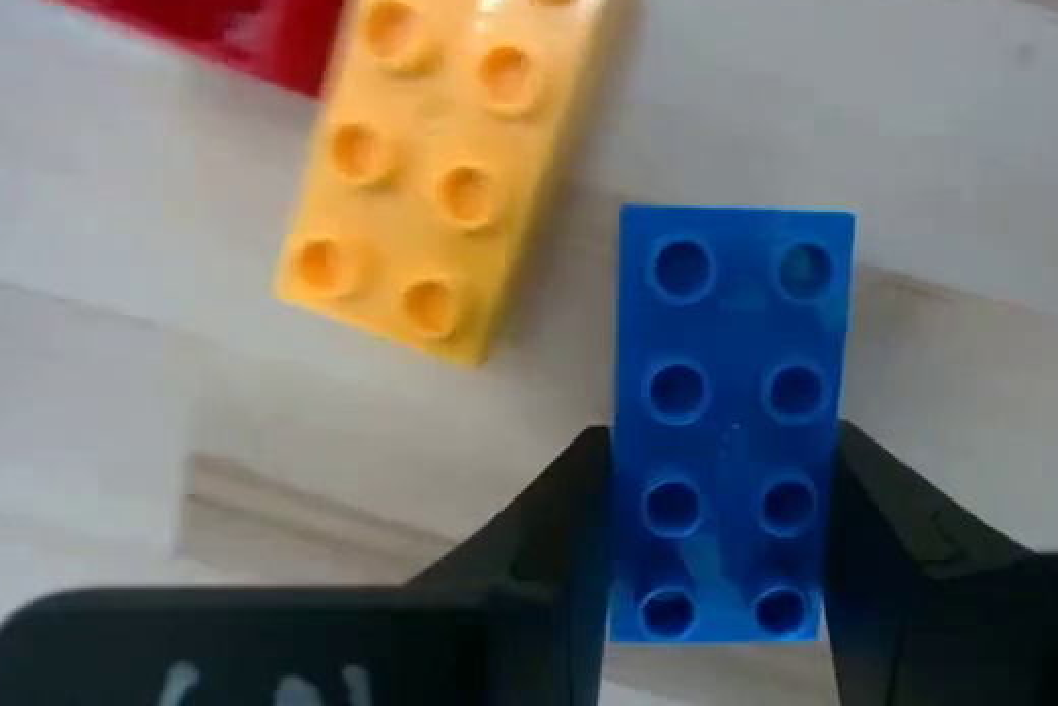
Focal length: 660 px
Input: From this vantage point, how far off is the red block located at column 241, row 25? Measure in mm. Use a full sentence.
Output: The camera is separated from the red block located at column 241, row 25 by 101mm.
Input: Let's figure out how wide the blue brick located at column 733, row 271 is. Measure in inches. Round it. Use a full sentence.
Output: The blue brick located at column 733, row 271 has a width of 1in.
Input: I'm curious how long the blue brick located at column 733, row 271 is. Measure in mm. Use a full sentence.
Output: The length of the blue brick located at column 733, row 271 is about 59mm.
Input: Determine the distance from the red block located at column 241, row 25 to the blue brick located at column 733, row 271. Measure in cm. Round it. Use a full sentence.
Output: The distance of the red block located at column 241, row 25 from the blue brick located at column 733, row 271 is about 9cm.
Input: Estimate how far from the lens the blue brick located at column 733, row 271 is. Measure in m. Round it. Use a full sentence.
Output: From the viewpoint of this photo, the blue brick located at column 733, row 271 is 0.08m away.
